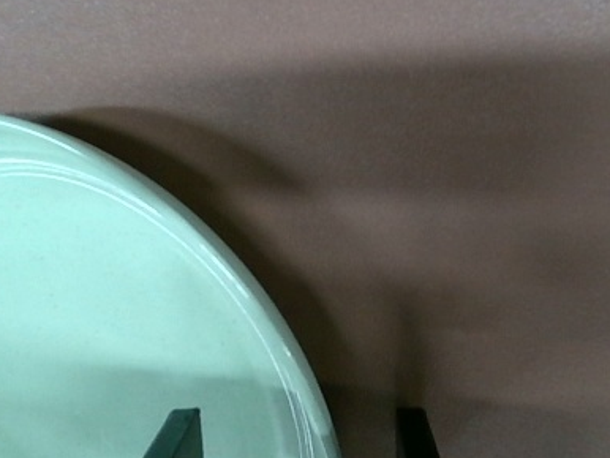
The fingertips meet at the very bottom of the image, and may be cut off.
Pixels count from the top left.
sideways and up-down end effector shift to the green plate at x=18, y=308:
8.6 cm to the left, 2.8 cm up
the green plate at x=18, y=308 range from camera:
18.6 cm
